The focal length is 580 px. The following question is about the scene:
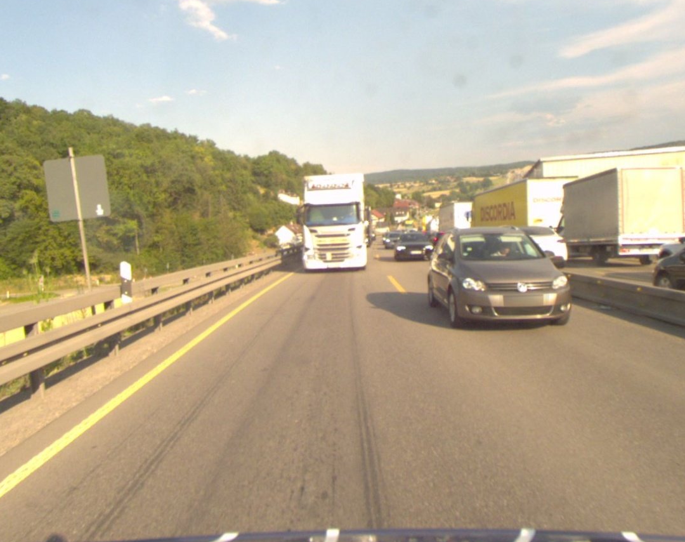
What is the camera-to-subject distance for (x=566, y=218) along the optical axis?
2391 centimetres

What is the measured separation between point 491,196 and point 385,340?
29.9m

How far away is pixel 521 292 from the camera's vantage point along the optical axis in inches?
362

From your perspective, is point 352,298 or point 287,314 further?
point 352,298

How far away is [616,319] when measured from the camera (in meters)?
10.1

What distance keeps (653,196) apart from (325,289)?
11.5m

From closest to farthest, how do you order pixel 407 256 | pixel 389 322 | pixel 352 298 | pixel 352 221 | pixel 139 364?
pixel 139 364
pixel 389 322
pixel 352 298
pixel 352 221
pixel 407 256

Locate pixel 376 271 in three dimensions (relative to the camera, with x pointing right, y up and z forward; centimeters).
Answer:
(136, 2, 2352)

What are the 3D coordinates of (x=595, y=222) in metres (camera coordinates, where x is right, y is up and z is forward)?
(9.16, 1.79, 20.97)

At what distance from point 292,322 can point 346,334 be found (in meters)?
1.87

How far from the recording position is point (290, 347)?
8593 millimetres

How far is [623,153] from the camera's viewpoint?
61.6 m

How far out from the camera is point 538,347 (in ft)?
26.6

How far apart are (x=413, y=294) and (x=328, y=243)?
7.90 m

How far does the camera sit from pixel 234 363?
298 inches

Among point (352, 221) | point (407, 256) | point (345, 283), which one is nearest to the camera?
point (345, 283)

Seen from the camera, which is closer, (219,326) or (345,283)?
(219,326)

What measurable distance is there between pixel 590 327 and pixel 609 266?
1402 centimetres

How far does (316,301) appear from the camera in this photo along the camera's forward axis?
1400 centimetres

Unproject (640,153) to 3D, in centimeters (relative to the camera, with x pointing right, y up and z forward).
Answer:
(3175, 1263, 6153)

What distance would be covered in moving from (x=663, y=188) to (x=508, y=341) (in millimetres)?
13824

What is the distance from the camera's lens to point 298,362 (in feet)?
25.1

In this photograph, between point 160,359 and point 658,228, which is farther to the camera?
point 658,228
